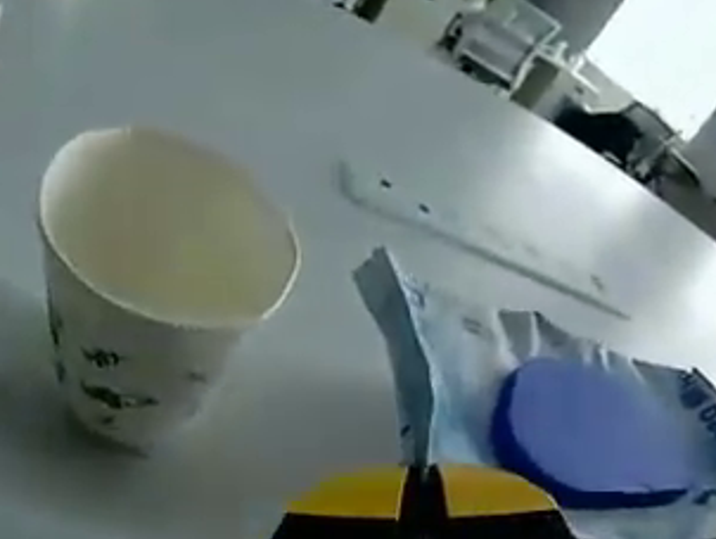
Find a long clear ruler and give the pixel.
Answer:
(477, 233)

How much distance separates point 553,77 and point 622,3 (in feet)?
5.394

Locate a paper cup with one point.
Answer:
(162, 283)

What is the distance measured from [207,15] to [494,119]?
42.3 centimetres

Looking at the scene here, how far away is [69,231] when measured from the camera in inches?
4.83

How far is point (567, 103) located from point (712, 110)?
0.993 meters

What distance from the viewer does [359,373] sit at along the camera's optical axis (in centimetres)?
22.1

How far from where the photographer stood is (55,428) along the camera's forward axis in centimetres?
13.7

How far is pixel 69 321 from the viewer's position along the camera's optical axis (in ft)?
0.341

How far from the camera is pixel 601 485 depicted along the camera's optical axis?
5.89 inches

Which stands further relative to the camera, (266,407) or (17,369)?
(266,407)

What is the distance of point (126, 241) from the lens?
0.474 feet

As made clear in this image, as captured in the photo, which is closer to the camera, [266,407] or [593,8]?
[266,407]

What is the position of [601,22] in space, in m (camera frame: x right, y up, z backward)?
(2.114, 2.186, -3.681)

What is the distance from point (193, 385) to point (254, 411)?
63 mm

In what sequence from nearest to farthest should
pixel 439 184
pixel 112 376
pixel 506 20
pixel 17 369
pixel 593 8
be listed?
pixel 112 376, pixel 17 369, pixel 439 184, pixel 506 20, pixel 593 8

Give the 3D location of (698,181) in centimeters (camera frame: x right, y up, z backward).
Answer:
(171.7, 43.7, -209.9)

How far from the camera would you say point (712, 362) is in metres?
0.454

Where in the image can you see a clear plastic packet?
(548,378)

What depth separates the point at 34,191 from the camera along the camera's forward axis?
199 millimetres
